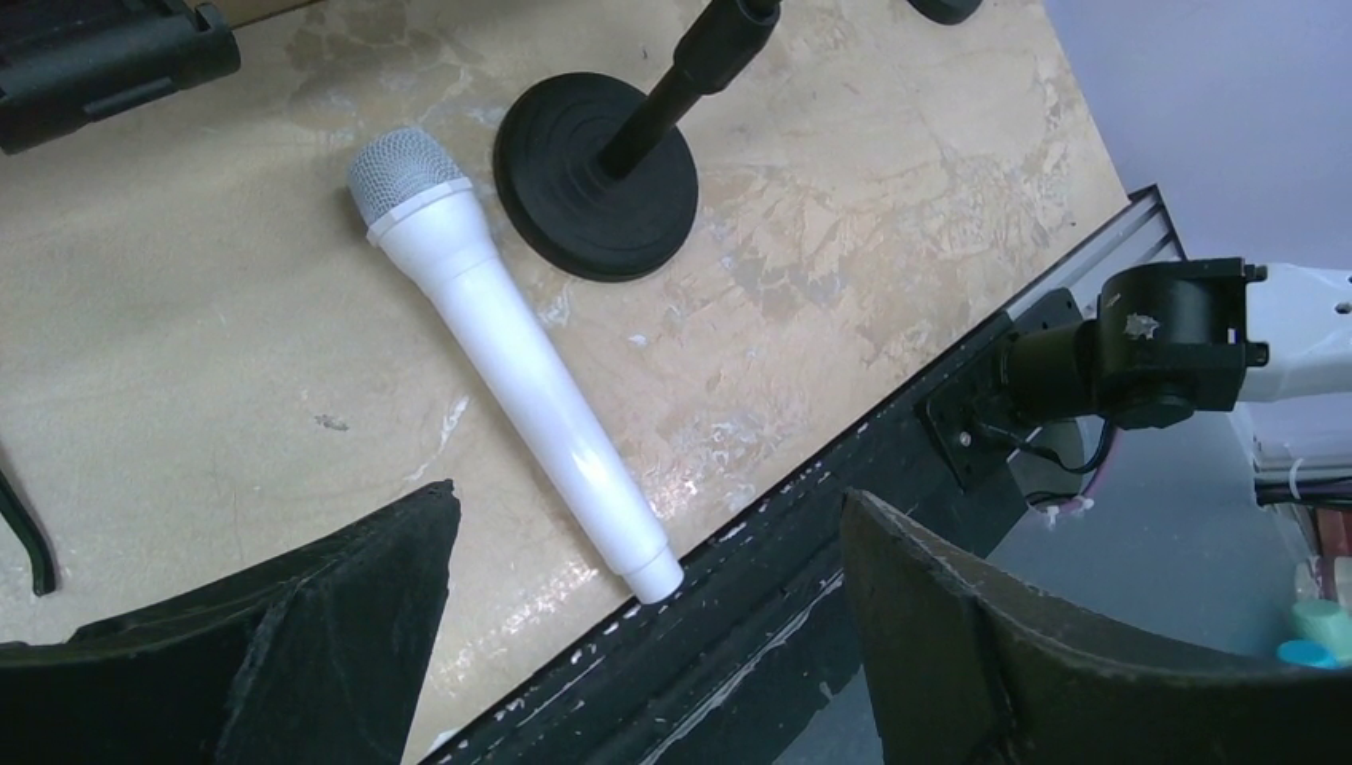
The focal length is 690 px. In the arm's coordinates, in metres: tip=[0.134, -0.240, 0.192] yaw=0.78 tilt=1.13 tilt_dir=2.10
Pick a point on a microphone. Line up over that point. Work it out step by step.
Microphone: pixel (410, 187)
Spot straight below the gripper: (477, 521)
Gap right in the image: about -0.045 m
Gap up in the image: about 0.127 m
Image right, in the arm's axes = (cos(yaw), sin(yaw)) = (cos(0.78), sin(0.78)) = (0.711, 0.703)
Image up, in the arm's axes = (-sin(yaw), cos(yaw)) = (-0.703, 0.711)
Move = gap right * image right + gap up * image up = -0.045 * (0.711, 0.703) + 0.127 * (-0.703, 0.711) = (-0.121, 0.059) m
New position = tip + move = (0.134, -0.240) + (-0.121, 0.059) = (0.013, -0.181) m
Length of the move = sqrt((-0.121)^2 + 0.059^2) = 0.135 m
Lined up to begin with (within 0.02 m)? 0.135 >= 0.02, so no
